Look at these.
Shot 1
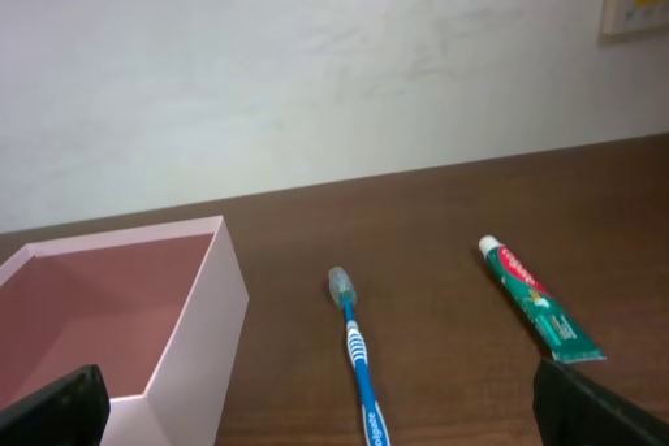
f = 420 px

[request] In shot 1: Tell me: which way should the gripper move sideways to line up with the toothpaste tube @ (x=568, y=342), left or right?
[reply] right
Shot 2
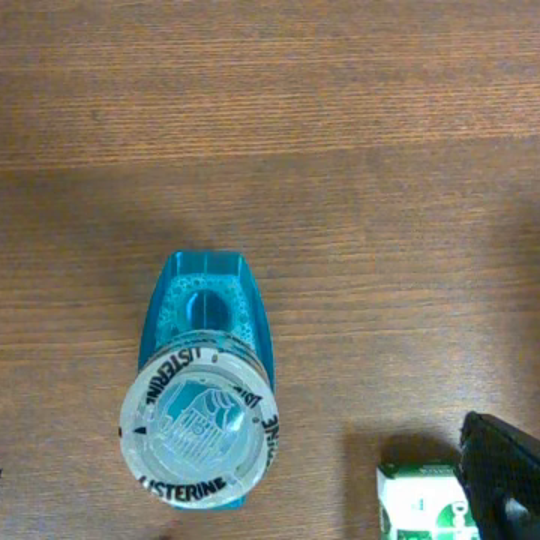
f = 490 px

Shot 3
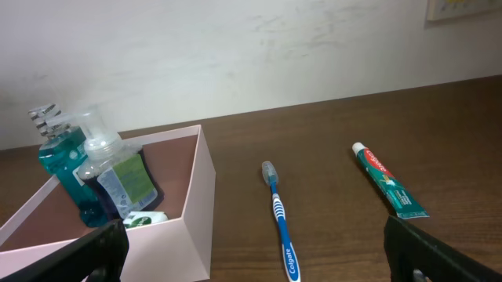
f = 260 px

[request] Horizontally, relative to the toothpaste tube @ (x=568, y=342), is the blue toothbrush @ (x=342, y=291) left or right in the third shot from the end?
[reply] left
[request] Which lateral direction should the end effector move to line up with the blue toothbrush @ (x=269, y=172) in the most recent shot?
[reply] right
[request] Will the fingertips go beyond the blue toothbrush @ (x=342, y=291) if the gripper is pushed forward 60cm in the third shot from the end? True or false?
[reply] true
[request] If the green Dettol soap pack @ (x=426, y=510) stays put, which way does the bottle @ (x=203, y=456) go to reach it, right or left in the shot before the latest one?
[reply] right
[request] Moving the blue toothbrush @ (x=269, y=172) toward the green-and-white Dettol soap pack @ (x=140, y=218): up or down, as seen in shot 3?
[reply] down
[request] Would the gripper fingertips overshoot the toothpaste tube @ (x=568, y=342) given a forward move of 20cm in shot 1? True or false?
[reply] true
